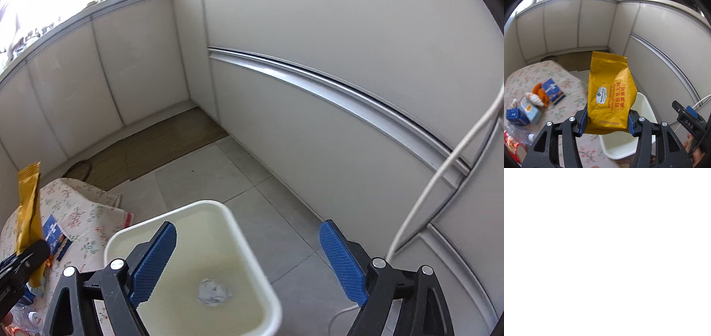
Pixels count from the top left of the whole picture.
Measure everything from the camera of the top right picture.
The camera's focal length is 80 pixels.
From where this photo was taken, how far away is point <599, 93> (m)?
0.105
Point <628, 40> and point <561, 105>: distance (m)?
0.701
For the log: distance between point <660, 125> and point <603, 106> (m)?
0.071
